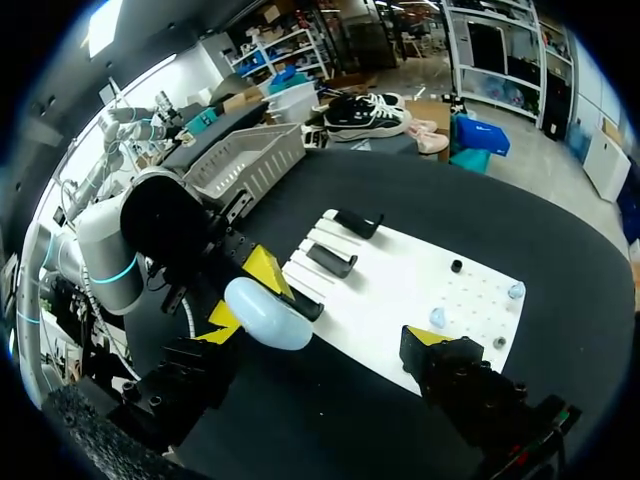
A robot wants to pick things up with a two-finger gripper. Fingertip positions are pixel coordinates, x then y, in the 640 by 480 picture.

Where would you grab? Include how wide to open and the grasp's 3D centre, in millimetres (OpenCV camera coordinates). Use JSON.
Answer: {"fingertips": [[416, 324], [449, 320]], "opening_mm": 35, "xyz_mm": [108, 71, 180]}

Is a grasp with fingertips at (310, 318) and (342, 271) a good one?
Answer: No

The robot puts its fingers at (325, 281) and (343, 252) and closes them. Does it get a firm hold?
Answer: Yes

